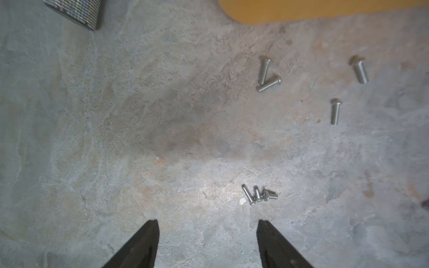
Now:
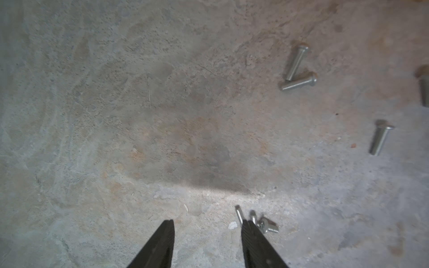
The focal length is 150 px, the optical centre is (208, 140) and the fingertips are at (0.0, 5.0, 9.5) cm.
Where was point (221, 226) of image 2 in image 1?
[234, 204]
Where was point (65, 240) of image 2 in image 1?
[110, 244]
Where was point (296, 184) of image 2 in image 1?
[283, 158]
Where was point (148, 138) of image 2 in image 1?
[166, 146]
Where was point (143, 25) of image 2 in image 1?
[151, 65]
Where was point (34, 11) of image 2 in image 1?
[69, 70]
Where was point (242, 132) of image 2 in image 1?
[236, 127]
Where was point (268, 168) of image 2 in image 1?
[260, 151]
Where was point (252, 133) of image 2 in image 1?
[243, 126]
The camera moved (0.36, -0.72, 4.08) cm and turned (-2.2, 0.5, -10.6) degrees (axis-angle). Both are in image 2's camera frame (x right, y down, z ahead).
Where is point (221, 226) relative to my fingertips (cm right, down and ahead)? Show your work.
Match in image 1: (234, 204)
Lens distortion: small
Without the rotation = (234, 204) rotated by (2.2, -0.5, 10.6) degrees = (221, 201)
Disparity in y = 201 − 226 = -25 px
Pixels from centre = 201 − 140 = 61 px
Depth = (focal length × move down − pixels from centre × move ahead) ÷ disparity = (150 × (-0.72) − 61 × 4.08) ÷ (-25) = (-108 − 248.88) ÷ (-25) = -356.88 ÷ (-25) = 14.3 cm
Right of the camera ≈ 1.2 cm
Down from the camera ≈ 7.7 cm
From the fingertips = (right, down, depth) − fingertips = (1.2, 7.7, 14.3) − (0.0, 5.0, 9.5) = (1.2, 2.7, 4.8) cm
Between the fingers? no
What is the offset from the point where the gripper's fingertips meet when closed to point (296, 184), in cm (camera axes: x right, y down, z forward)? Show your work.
Match in image 1: (283, 158)
Lens distortion: small
Without the rotation = (283, 158) rotated by (2.2, -0.5, 10.6) degrees = (277, 165)
Disparity in x = 277 − 296 = -19 px
Pixels from centre = 277 − 208 = 69 px
Depth = (focal length × move right − pixels from centre × move ahead) ÷ disparity = (150 × 0.36 − 69 × 4.08) ÷ (-19) = (54 − 281.52) ÷ (-19) = -227.52 ÷ (-19) = 12.0 cm
Right of the camera ≈ 7.0 cm
Down from the camera ≈ 3.3 cm
From the fingertips = (right, down, depth) − fingertips = (7.0, 3.3, 12.0) − (0.0, 5.0, 9.5) = (7.0, -1.7, 2.5) cm
Between the fingers? no
